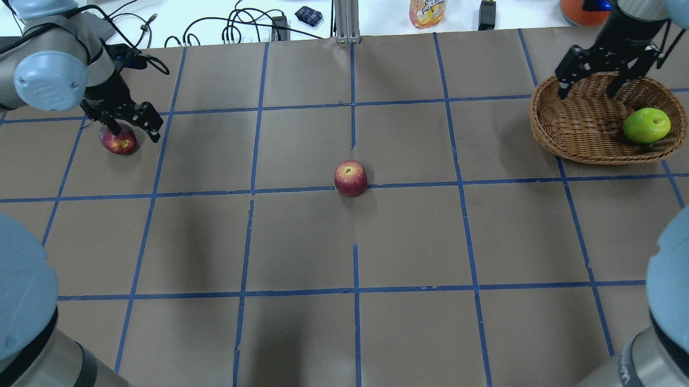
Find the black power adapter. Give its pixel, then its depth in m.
(487, 12), 1.161 m
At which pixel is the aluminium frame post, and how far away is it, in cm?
(346, 11), 96.9 cm
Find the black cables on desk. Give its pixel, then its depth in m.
(245, 25), 1.230 m
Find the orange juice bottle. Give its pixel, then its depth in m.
(422, 14), 1.154 m
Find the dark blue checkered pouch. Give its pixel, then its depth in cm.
(310, 16), 120.9 cm
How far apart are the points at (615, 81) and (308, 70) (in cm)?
70.5
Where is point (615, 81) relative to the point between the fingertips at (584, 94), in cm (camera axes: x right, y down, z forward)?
4.4, -1.9, -1.9
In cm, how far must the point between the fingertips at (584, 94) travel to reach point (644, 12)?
18.8
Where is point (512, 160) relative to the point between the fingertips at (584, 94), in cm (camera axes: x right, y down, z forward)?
-5.6, 10.8, 18.5
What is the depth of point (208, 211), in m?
0.879
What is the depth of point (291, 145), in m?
0.944
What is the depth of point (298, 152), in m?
0.933
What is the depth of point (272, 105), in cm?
99.3
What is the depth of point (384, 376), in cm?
71.4
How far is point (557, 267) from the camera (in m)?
0.784
